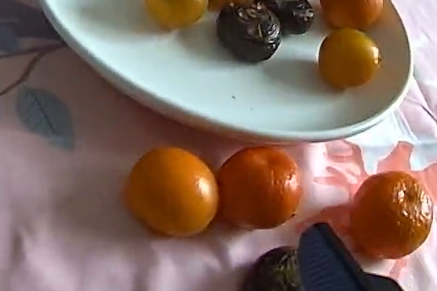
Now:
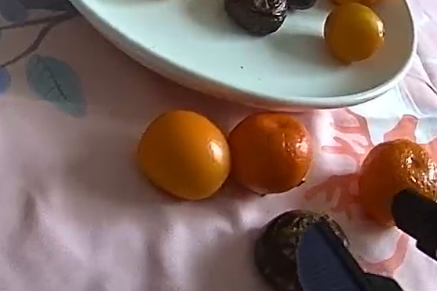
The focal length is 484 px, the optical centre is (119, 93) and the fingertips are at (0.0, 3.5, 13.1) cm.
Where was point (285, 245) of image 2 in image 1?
[272, 284]
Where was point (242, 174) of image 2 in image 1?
[230, 211]
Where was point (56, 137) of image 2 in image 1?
[45, 172]
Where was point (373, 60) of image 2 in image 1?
[368, 87]
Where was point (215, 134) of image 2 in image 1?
[203, 171]
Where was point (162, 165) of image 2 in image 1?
[149, 202]
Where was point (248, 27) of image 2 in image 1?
[241, 55]
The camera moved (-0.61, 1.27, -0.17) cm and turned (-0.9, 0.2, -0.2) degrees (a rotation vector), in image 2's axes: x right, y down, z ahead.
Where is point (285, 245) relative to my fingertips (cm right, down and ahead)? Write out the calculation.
In image 1: (272, 284)
Lens distortion: too large to triangulate
Depth by eye ≈ 17.9 cm
Right of the camera ≈ 6.7 cm
Down from the camera ≈ 6.1 cm
Offset = (right, down, depth) − fingertips = (6.7, 6.1, 17.9) − (0.0, 3.5, 13.1) = (6.7, 2.6, 4.8) cm
Between the fingers? no
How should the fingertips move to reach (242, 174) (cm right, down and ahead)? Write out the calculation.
In image 1: (230, 211)
Lens distortion: too large to triangulate
Depth by eye ≈ 20.1 cm
Right of the camera ≈ 5.3 cm
Down from the camera ≈ 3.5 cm
Offset = (right, down, depth) − fingertips = (5.3, 3.5, 20.1) − (0.0, 3.5, 13.1) = (5.3, 0.0, 7.0) cm
Between the fingers? no
